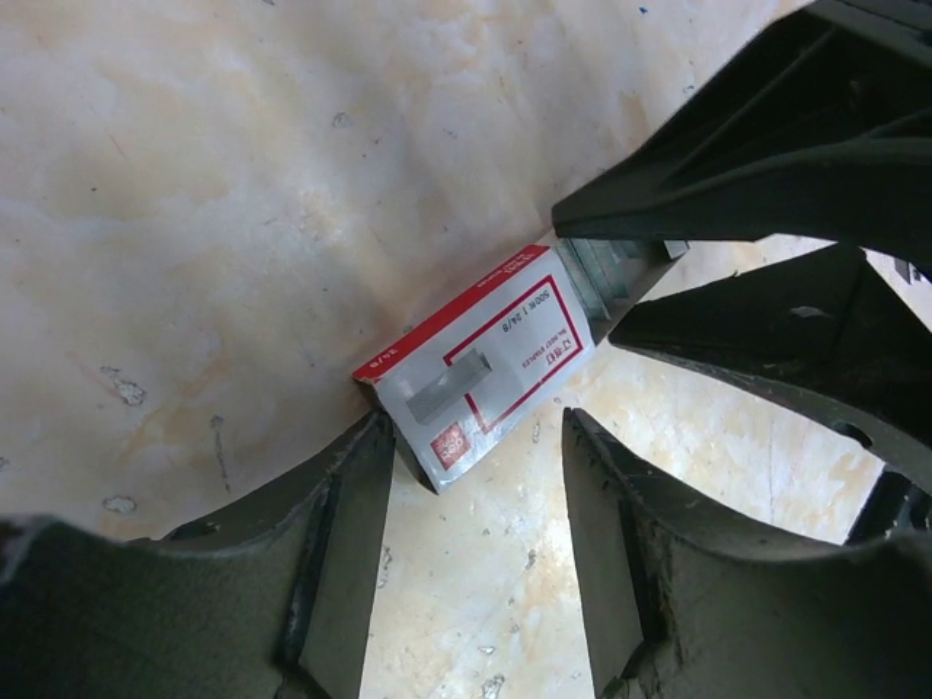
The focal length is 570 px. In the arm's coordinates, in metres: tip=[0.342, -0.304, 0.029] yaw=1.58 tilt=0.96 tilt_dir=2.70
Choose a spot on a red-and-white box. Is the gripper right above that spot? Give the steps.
Red-and-white box: at (460, 379)
Going straight down, the gripper lands at: (467, 420)
Error right in the image ≈ -0.002 m
Error up in the image ≈ 0.011 m
Image right, in the arm's axes = (cos(yaw), sin(yaw)) = (cos(1.58), sin(1.58)) = (-0.009, 1.000)
Image up, in the arm's axes = (-sin(yaw), cos(yaw)) = (-1.000, -0.009)
Move = error right * image right + error up * image up = -0.002 * (-0.009, 1.000) + 0.011 * (-1.000, -0.009) = (-0.011, -0.002) m
Target = tip + move = (0.342, -0.304) + (-0.011, -0.002) = (0.331, -0.306) m
Distance to move = sqrt((-0.011)^2 + (-0.002)^2) = 0.011 m
Lined up (within 0.02 m)? 0.011 < 0.02, so yes
